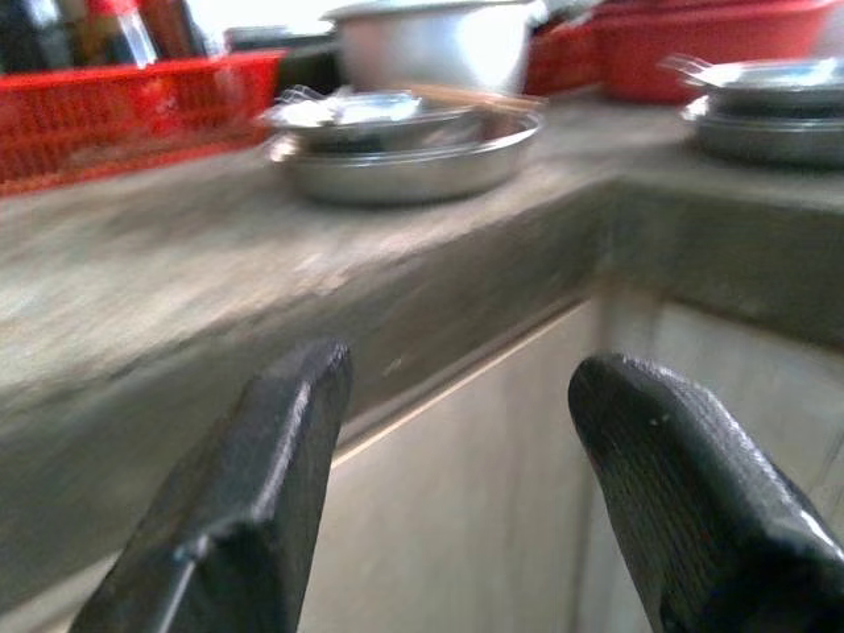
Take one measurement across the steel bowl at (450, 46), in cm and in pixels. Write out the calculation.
Physical size ≈ 19.2 cm
Opposite edges: (340, 46), (526, 46)
Size in pixels = 526 - 340 = 186 px
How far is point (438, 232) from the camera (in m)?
0.282
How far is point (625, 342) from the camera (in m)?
0.426
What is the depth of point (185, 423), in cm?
20.6
